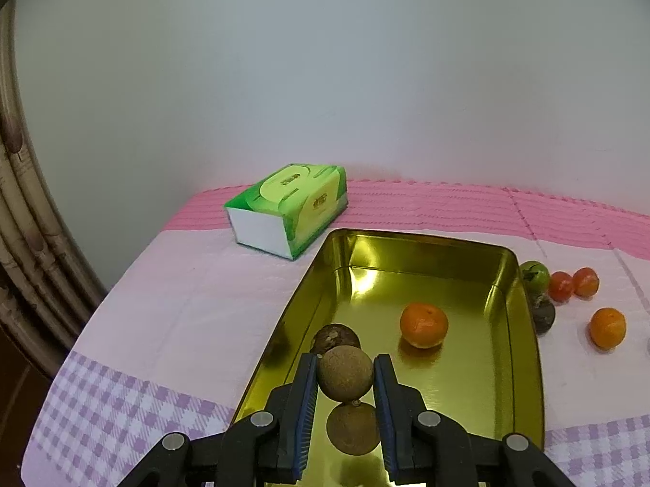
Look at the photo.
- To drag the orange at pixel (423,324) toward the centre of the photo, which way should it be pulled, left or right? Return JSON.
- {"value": "left"}
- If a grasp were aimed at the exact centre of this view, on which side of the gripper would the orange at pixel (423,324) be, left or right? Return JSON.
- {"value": "right"}
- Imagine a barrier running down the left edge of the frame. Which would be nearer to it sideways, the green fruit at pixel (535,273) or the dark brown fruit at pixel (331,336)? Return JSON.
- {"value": "the dark brown fruit"}
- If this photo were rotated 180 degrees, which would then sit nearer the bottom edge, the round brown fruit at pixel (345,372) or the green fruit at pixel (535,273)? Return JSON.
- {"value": "the green fruit"}
